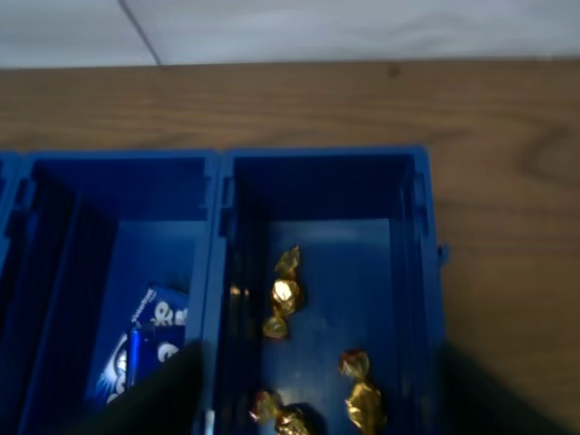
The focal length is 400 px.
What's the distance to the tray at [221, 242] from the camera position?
180mm
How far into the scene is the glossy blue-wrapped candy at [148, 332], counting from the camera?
213mm
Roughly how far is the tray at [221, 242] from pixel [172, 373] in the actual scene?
88mm
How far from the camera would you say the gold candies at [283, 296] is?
234mm
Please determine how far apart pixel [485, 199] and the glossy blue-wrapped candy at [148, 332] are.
223mm
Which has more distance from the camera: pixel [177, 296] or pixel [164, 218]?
Pixel [164, 218]
